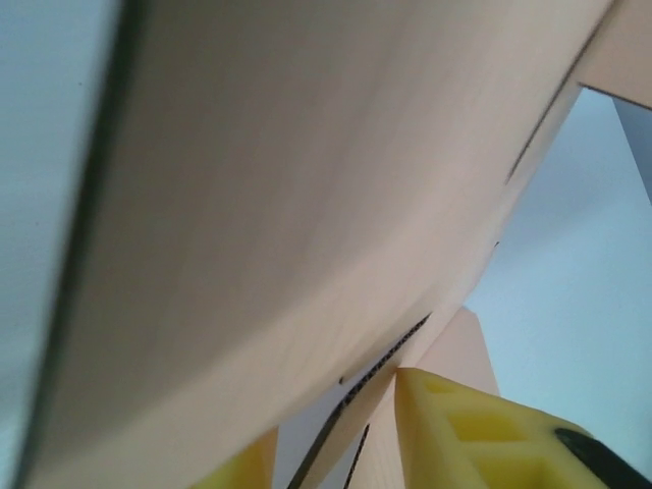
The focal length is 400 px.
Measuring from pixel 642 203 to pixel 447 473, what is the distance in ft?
2.064

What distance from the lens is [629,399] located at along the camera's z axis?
37.4 centimetres

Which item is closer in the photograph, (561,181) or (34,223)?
(34,223)

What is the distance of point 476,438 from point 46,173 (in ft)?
0.510

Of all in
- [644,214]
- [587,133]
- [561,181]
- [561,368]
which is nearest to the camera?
[561,368]

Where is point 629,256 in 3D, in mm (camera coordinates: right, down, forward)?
(354, 13, 457)

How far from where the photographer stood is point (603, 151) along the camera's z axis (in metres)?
0.483

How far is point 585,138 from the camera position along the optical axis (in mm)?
459

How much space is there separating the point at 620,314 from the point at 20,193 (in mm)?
499

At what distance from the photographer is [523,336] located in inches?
11.55

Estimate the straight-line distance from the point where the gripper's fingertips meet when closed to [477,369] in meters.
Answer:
0.196

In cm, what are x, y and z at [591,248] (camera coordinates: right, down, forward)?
(27.2, 0.4, 40.1)

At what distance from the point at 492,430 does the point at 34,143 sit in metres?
0.165

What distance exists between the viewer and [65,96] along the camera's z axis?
0.149m

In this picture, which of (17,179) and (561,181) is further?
(561,181)

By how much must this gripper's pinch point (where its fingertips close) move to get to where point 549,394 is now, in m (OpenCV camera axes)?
(0.168, 0.078, 0.204)

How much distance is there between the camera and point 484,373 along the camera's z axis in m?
0.259

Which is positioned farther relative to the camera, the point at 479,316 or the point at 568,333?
the point at 568,333

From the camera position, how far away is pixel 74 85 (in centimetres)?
15.1

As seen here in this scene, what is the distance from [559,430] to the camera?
0.207 ft

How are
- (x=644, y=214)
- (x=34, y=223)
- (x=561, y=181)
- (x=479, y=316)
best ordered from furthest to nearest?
(x=644, y=214) > (x=561, y=181) > (x=479, y=316) > (x=34, y=223)

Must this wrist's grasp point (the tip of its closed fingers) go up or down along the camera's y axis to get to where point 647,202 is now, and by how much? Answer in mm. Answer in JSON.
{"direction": "up", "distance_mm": 93}

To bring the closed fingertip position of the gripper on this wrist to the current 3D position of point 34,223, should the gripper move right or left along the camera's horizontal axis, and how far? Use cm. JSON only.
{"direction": "left", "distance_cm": 10.1}

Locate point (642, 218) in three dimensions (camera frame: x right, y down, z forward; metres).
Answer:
(0.414, -0.034, 0.513)

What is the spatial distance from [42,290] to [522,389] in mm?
290

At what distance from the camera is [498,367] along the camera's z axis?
26.9 centimetres

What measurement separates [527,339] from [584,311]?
0.108 metres
